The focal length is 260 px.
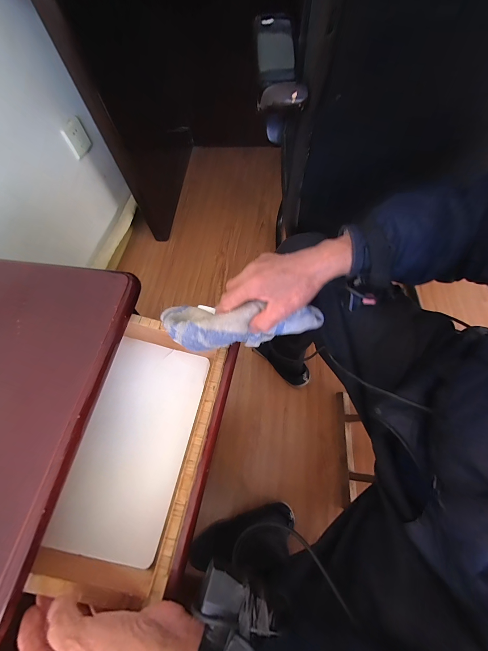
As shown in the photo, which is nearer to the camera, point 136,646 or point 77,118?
point 136,646

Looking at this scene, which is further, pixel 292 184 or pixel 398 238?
pixel 292 184

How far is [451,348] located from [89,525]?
57.4 cm

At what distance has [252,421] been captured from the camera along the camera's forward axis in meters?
0.81

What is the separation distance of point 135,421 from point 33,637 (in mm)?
238

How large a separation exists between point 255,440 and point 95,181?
3.420 feet

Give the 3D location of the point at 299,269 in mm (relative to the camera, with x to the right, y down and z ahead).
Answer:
(65, -65, 310)

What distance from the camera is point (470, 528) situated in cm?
19.1

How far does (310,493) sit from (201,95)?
1430 mm

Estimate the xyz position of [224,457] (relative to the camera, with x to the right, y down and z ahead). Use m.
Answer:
(-0.054, 0.378, 0.755)

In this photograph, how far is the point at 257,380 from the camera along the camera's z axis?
33.88 inches

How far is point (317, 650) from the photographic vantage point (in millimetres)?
218

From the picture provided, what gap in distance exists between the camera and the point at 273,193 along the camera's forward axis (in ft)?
3.97

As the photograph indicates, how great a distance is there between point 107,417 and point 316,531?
606 mm

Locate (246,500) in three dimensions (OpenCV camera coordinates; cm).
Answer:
(0.6, 48.0, 72.3)

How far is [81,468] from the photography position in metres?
0.39

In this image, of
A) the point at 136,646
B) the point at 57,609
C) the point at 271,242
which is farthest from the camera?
the point at 271,242

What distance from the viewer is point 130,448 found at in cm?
42.7

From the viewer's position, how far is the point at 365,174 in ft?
1.32

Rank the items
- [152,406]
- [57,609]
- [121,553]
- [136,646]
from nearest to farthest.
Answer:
[136,646] < [57,609] < [121,553] < [152,406]

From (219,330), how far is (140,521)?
0.30 meters

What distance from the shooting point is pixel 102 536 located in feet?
1.16
